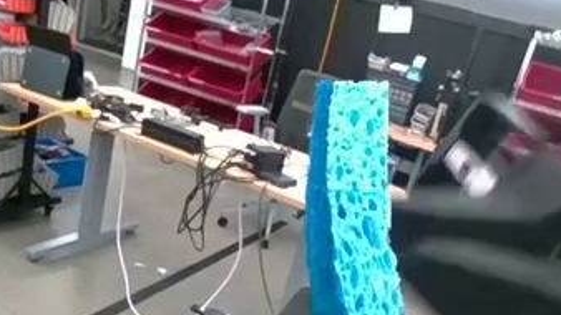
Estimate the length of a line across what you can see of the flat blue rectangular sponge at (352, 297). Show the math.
True span ~ 1.4 cm
Opposite edges: (312, 300), (402, 294)
Span in pixels = sqrt((402 - 312)**2 + (300 - 294)**2) = 90 px
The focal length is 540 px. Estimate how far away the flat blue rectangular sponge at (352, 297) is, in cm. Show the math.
Depth = focal length * true span / span in pixels = 540 * 1.4 / 90 = 8.4 cm
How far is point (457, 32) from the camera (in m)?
4.612
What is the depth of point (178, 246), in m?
3.185
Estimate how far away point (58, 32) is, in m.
2.398
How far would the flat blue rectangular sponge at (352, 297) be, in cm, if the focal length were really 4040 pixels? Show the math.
Depth = focal length * true span / span in pixels = 4040 * 1.4 / 90 = 62.8 cm
